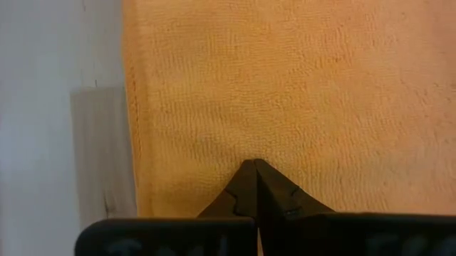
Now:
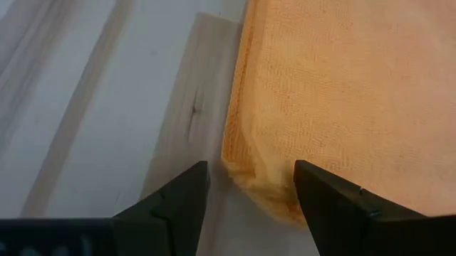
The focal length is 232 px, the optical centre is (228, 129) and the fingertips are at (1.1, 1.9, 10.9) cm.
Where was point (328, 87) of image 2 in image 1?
[241, 110]
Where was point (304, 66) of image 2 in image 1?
[206, 96]
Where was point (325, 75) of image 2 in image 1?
[234, 97]
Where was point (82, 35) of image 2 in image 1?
out of view
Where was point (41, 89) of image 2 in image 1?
out of view
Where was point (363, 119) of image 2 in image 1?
[291, 135]
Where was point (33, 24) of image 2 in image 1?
out of view
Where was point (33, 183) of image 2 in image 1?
out of view
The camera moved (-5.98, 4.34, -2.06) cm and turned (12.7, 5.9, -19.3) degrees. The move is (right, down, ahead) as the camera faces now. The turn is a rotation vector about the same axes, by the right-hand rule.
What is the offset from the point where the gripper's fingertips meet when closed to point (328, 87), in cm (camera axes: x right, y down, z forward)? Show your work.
Match in image 1: (241, 110)
Lens distortion: small
Corrected for the turn = (241, 110) rotated by (-12.7, -5.9, 19.3) degrees = (214, 162)
Parallax in x = 214 - 328 = -114 px
Pixels from centre = 214 - 228 = -14 px
Depth = (focal length * move right - pixels from centre * move ahead) / parallax = (232 * (-5.98) - (-14) * (-2.06)) / (-114) = (-1387.36 - 28.84) / (-114) = -1416.2 / (-114) = 12.4 cm
Right of the camera = (x - centre x) * depth / focal length = (328 - 228) * 12.4 / 232 = 5.3 cm
Down from the camera = (y - centre y) * depth / focal length = (87 - 129) * 12.4 / 232 = -2.2 cm
Offset = (right, down, depth) - fingertips = (5.3, -2.2, 12.4) - (1.1, 1.9, 10.9) = (4.2, -4.1, 1.5) cm
If I closed now, would that point be between the fingertips? no
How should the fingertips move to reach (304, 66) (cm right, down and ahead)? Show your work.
Match in image 1: (206, 96)
Lens distortion: small
Corrected for the turn = (206, 96) rotated by (-12.7, -5.9, 19.3) degrees = (186, 137)
Parallax in x = 186 - 304 = -118 px
Pixels from centre = 186 - 228 = -42 px
Depth = (focal length * move right - pixels from centre * move ahead) / parallax = (232 * (-5.98) - (-42) * (-2.06)) / (-118) = (-1387.36 - 86.52) / (-118) = -1473.88 / (-118) = 12.5 cm
Right of the camera = (x - centre x) * depth / focal length = (304 - 228) * 12.5 / 232 = 4.1 cm
Down from the camera = (y - centre y) * depth / focal length = (66 - 129) * 12.5 / 232 = -3.4 cm
Offset = (right, down, depth) - fingertips = (4.1, -3.4, 12.5) - (1.1, 1.9, 10.9) = (3.0, -5.3, 1.6) cm
If I closed now, would that point be between the fingertips? no
